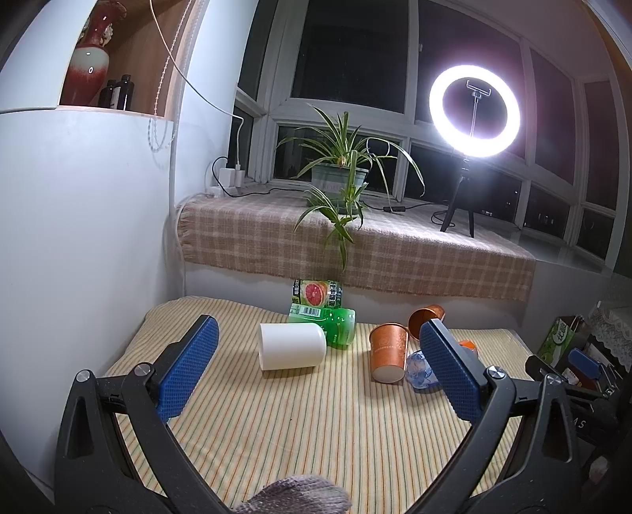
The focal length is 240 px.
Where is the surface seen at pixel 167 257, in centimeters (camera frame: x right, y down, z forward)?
(-35.4, 1.9, 49.8)

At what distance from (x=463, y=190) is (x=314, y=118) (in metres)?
0.834

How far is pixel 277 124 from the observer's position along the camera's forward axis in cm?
111.1

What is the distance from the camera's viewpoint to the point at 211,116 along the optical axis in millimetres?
558

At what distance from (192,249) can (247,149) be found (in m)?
0.747

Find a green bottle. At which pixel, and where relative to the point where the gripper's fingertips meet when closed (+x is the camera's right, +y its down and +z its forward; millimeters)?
(330, 322), offset (23, 88, 267)

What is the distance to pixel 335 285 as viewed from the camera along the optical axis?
1.542ft

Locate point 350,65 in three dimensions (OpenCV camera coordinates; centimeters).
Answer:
(17.4, -96.4, 99.4)

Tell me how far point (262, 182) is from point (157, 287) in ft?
2.703

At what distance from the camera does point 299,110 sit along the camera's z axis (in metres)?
1.065

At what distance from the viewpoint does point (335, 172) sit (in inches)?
21.90

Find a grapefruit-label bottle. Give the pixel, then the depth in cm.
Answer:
(316, 293), 46.2 cm

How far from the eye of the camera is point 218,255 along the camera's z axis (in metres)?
0.511

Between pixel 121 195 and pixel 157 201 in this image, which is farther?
pixel 157 201

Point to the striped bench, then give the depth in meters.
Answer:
(316,427), 0.251 meters

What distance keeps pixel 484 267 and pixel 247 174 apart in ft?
3.501

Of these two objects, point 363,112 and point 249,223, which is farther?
point 363,112

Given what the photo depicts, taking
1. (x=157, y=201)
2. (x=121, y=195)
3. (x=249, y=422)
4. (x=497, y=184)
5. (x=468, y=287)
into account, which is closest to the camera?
(x=249, y=422)

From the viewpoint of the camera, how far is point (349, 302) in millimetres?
528

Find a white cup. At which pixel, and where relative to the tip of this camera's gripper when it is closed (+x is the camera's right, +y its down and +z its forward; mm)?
[291, 346], offset (-35, 101, 193)

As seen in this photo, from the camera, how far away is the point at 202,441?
0.197m
